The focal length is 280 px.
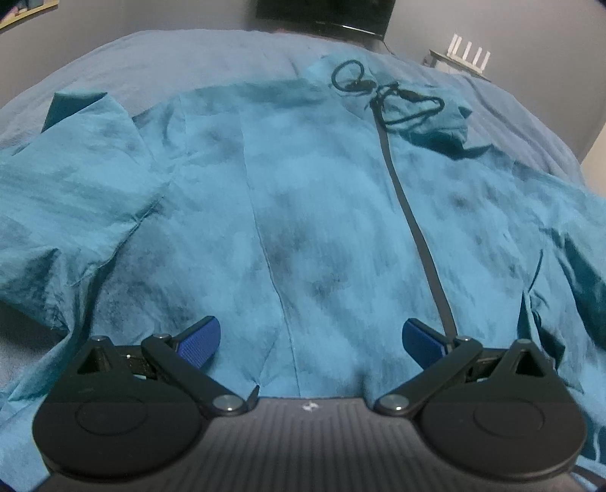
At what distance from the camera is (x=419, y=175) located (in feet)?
1.11

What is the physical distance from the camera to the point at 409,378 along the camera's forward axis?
0.18 m

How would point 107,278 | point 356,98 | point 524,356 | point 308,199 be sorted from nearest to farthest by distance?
point 524,356
point 107,278
point 308,199
point 356,98

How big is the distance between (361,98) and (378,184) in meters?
0.17

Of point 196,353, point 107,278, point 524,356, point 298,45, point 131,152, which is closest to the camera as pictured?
point 524,356

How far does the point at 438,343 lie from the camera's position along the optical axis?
103 millimetres

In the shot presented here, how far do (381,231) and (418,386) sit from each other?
211mm

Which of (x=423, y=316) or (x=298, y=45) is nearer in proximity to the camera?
(x=423, y=316)

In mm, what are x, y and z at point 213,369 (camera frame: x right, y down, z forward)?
(-59, 71, 151)

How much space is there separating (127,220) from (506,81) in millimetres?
2220

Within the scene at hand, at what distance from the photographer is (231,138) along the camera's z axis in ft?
0.93

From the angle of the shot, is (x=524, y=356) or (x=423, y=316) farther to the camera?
(x=423, y=316)

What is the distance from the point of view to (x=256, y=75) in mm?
430

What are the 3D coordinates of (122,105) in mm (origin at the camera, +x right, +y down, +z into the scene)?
(-281, -217, 310)

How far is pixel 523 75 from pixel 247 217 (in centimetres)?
221.9

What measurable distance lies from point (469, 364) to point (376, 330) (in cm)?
12.8

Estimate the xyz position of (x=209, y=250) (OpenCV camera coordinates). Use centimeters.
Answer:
(-7.6, 0.0, 20.1)

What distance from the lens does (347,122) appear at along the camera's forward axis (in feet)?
1.15

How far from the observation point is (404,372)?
18.5 cm

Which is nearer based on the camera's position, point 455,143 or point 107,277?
point 107,277

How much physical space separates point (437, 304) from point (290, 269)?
0.13 meters

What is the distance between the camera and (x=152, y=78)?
1.232ft

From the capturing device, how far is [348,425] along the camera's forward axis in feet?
0.17
